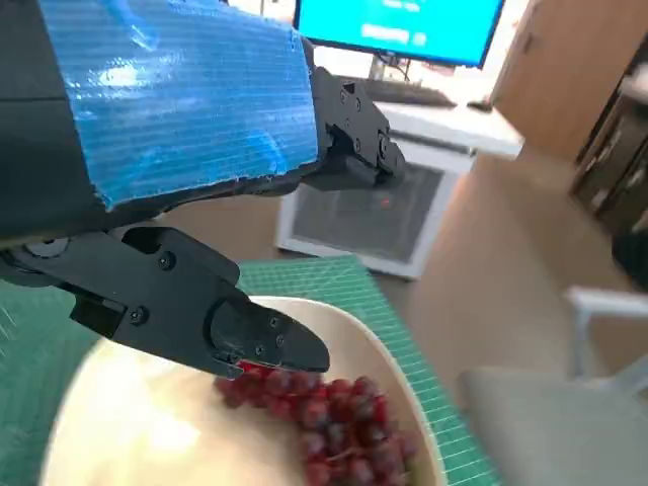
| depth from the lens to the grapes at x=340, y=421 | 0.28 m. |
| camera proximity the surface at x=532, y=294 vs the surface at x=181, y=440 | The surface at x=181, y=440. |
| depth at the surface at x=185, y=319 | 0.09 m. |
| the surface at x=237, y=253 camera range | 1.76 m. |
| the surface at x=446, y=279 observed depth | 1.90 m. |
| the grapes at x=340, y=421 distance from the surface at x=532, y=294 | 1.95 m. |
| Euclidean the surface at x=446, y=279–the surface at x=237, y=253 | 0.99 m. |
